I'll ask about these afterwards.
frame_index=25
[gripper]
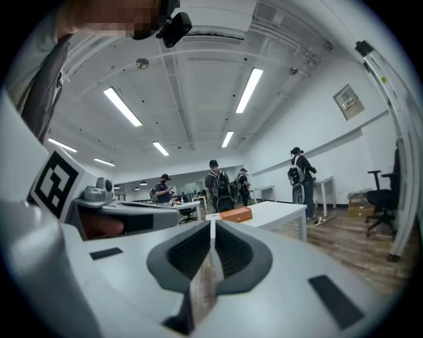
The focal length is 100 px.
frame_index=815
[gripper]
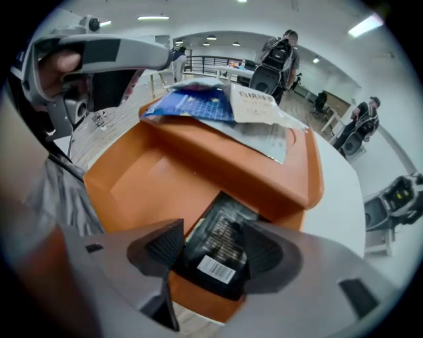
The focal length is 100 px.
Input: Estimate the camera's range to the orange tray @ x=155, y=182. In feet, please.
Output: 0.4 ft.
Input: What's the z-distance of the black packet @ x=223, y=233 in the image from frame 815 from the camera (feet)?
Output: 0.3 ft.
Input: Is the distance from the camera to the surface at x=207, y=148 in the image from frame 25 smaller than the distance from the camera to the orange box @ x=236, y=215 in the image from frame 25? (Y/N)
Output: N.
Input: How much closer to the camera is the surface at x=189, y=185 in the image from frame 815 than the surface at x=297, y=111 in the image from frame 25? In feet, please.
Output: 5.8 ft.
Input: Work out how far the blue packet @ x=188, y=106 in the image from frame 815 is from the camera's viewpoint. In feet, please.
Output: 0.3 ft.
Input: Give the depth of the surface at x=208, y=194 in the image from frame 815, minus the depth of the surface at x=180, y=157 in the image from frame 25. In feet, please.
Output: -15.8 ft.
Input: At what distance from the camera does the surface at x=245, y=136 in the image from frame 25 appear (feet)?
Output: 13.5 ft.
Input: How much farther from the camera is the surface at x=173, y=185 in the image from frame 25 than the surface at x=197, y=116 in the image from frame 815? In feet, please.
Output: 16.9 ft.
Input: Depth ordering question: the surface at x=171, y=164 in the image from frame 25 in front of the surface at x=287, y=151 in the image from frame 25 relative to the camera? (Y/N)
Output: N.
